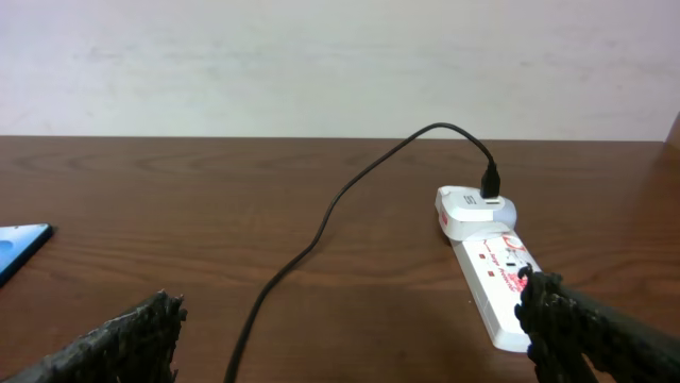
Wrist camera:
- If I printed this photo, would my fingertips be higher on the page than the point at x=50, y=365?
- Yes.
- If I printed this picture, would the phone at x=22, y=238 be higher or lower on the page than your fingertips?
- In the picture, the phone at x=22, y=238 appears higher than the fingertips.
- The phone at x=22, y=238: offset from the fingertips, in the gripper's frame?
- The gripper should go 33.9 centimeters left, 12.9 centimeters down and 23.8 centimeters forward.
